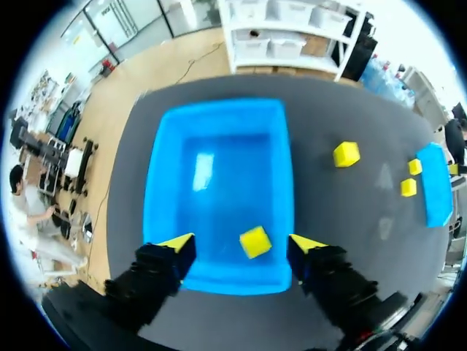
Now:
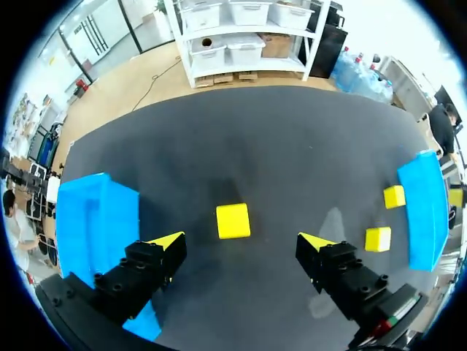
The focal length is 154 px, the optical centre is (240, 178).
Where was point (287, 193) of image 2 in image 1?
[365, 147]
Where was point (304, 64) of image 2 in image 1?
[338, 66]
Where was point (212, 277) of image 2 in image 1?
[333, 196]
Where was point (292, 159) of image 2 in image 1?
[364, 129]
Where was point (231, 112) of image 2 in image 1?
[327, 94]
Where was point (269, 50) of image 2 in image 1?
[307, 49]
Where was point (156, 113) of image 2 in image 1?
[268, 80]
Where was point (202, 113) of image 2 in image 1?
[308, 90]
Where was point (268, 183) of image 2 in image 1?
[356, 139]
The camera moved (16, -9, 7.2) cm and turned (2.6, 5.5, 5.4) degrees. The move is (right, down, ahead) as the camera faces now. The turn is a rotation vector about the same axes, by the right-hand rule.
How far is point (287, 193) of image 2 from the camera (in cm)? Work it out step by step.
Match in image 1: (365, 147)
Lens distortion: too large to triangulate
Estimated depth: about 17.9 cm
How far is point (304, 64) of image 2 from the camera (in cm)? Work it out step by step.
Match in image 1: (338, 66)
Lens distortion: too large to triangulate
Estimated depth: about 110.0 cm
